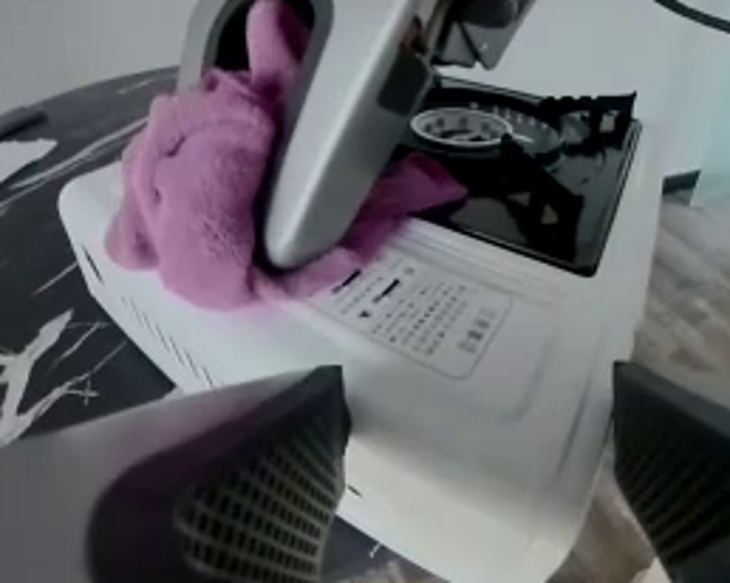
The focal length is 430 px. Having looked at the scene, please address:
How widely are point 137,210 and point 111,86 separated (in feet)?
2.114

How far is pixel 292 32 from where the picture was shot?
0.447 feet

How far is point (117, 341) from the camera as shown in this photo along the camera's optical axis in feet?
0.775

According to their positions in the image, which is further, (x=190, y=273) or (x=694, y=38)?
(x=694, y=38)

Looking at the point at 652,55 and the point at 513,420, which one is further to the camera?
the point at 652,55

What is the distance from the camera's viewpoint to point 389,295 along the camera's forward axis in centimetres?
14.2

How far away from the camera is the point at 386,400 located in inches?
4.50

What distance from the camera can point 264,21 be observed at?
13.4 centimetres

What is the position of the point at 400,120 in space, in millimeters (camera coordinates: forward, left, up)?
(131, -10, 55)

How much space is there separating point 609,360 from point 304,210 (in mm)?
103

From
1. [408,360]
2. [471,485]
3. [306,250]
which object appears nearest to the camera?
[471,485]

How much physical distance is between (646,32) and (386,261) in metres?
1.549

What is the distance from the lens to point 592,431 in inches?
3.93

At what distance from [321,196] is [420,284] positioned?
0.143 ft

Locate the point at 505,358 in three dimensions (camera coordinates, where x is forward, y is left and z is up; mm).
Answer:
(120, -38, -20)

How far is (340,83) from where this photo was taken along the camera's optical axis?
12.0 cm

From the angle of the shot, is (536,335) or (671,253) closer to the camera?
(536,335)

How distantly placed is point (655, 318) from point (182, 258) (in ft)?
4.720

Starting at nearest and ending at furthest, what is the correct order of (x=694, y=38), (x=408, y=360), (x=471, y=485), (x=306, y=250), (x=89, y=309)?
(x=471, y=485) → (x=408, y=360) → (x=306, y=250) → (x=89, y=309) → (x=694, y=38)

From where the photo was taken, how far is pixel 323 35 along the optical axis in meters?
0.121

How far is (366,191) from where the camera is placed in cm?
14.2

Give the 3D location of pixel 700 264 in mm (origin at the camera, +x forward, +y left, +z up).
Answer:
(1340, -1269, 29)

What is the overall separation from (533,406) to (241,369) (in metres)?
0.086
